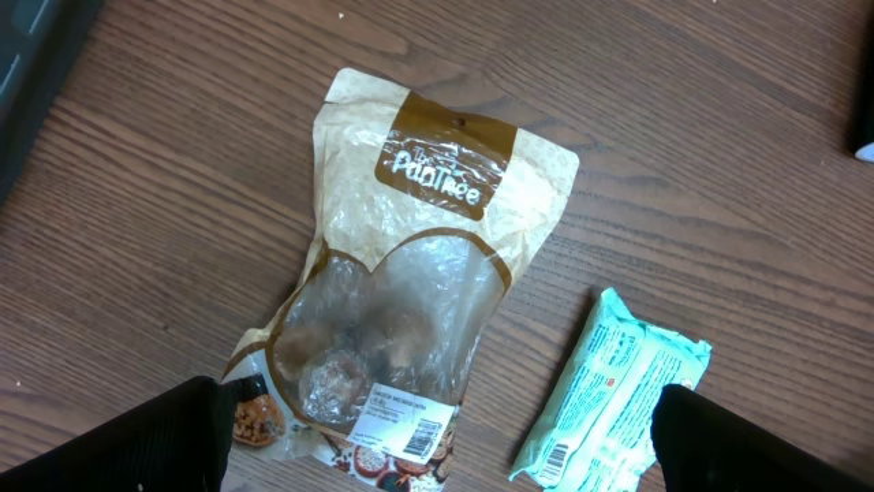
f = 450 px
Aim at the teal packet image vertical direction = down
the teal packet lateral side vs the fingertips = right
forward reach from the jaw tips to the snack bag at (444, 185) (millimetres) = 172
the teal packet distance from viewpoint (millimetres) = 263
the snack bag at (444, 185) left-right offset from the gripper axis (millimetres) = 4 to the right
